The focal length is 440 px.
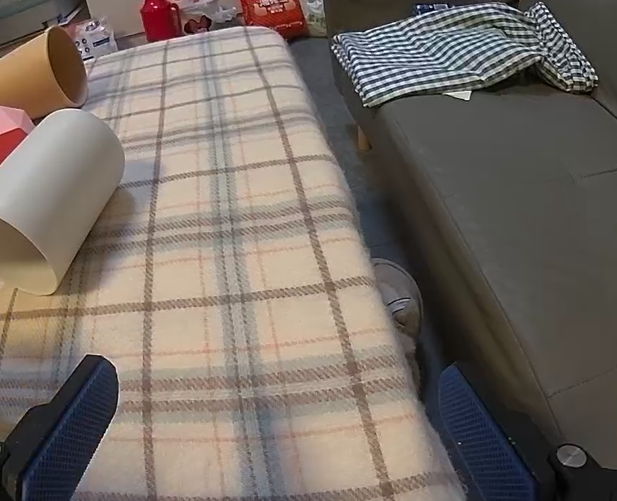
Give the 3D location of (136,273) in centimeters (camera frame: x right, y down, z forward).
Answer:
(-9.6, 1.3, 23.2)

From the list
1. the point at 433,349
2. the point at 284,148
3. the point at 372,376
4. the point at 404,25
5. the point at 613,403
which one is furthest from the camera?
the point at 404,25

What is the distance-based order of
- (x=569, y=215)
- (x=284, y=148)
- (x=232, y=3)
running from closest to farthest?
1. (x=284, y=148)
2. (x=569, y=215)
3. (x=232, y=3)

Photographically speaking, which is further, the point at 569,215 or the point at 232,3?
the point at 232,3

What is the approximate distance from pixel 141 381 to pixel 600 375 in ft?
1.450

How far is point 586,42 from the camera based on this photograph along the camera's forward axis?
2.362 ft

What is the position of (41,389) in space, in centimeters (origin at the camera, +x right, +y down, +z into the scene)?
(-13.3, 7.1, 18.3)

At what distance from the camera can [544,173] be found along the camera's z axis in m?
0.585

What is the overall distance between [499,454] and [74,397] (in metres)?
0.094

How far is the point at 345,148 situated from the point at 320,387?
3.425 feet

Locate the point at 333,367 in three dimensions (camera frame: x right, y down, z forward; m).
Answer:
(0.011, 0.052, 0.191)

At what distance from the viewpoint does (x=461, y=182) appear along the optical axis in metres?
0.582

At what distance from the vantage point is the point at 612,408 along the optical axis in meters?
0.355

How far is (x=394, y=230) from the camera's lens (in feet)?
3.146

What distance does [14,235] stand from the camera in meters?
0.221

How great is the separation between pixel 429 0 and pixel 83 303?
1.044 meters

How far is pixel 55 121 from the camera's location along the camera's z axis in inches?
8.95

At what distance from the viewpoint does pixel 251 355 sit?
0.197 m

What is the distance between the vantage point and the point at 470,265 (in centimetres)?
50.3

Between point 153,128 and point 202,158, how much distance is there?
0.071m

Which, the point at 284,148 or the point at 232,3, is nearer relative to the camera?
the point at 284,148

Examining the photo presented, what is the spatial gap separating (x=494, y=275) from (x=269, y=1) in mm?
1545

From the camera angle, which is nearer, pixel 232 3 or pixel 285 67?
pixel 285 67
